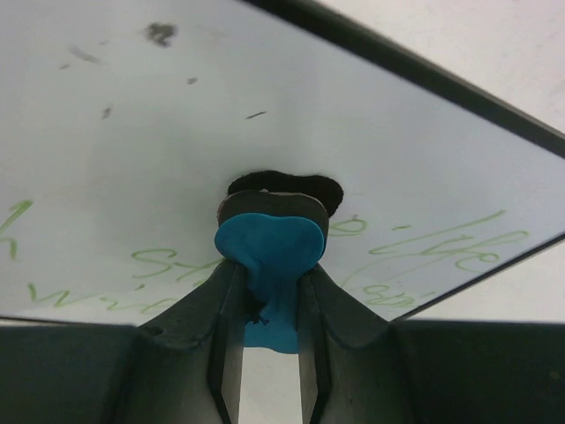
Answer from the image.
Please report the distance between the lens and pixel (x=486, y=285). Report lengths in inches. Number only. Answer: 12.1
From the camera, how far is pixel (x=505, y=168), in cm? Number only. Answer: 12.0
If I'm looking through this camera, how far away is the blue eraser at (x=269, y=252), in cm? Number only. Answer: 12.0
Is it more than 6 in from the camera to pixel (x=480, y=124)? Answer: no
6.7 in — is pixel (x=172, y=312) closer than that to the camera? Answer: yes
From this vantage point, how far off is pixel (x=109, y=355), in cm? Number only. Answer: 3.5
